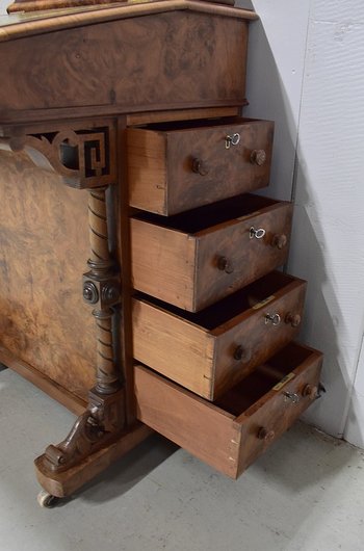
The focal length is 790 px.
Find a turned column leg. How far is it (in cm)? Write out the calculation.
Position in the image: (106, 366)
Edges: (87, 455), (106, 187)
Span in the image = sqrt((106 - 87)^2 + (455 - 187)^2) = 269 px
Real span ≈ 41.3 cm
Distance from the camera = focal length * real span / span in the image = 790 * 41.3 / 269 = 121.3 cm
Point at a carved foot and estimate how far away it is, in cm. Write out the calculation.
Position in the image: (88, 431)
Edges: (49, 470), (123, 391)
Span in the image = sqrt((123 - 49)^2 + (470 - 391)^2) = 108 px
Real span ≈ 16.9 cm
Distance from the camera = focal length * real span / span in the image = 790 * 16.9 / 108 = 123.6 cm
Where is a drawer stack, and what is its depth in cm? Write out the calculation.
Position in the image: (214, 292)
Edges: (196, 121), (233, 476)
Span in the image = sqrt((233 - 196)^2 + (476 - 121)^2) = 357 px
Real span ≈ 52.6 cm
Distance from the camera = focal length * real span / span in the image = 790 * 52.6 / 357 = 116.4 cm
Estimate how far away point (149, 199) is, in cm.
110.0
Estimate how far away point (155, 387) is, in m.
1.22
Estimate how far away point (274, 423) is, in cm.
119.9
